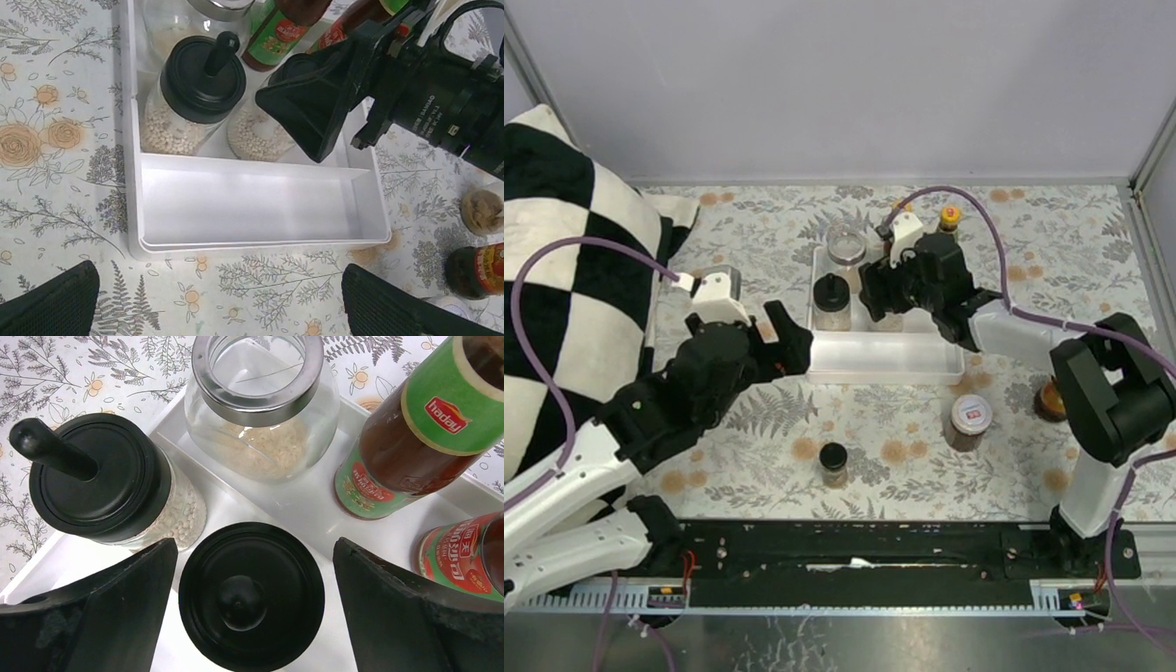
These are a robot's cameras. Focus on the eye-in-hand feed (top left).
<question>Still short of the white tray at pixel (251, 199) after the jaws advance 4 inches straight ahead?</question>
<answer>Yes</answer>
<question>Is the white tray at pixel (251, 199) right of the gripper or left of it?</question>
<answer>I'd say right.</answer>
